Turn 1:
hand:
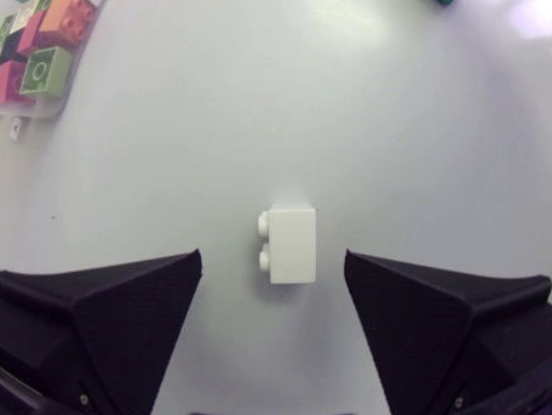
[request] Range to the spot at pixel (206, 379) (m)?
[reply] 0.155 metres, roughly.
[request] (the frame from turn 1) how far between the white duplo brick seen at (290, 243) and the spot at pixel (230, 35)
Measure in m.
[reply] Around 0.117 metres.
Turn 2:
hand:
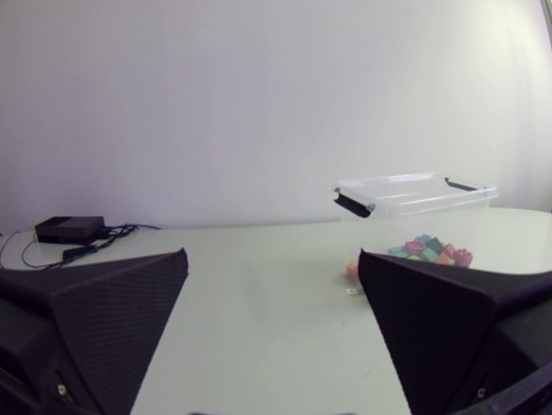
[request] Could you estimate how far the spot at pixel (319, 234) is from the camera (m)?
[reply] Approximately 0.725 metres.
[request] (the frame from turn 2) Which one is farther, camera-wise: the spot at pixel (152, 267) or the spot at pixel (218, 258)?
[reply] The spot at pixel (218, 258) is deeper.
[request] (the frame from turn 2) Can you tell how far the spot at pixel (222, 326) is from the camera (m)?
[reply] I'd estimate 0.383 metres.
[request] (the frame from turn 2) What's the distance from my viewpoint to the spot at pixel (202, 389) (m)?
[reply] The spot at pixel (202, 389) sits about 0.261 metres away.
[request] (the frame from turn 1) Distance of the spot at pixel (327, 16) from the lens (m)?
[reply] The spot at pixel (327, 16) sits about 0.129 metres away.
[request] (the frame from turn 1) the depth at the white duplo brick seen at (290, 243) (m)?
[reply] The white duplo brick seen at (290, 243) sits about 0.110 metres away.
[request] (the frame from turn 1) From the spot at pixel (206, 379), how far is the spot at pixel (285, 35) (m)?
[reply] Somewhere around 0.219 metres.
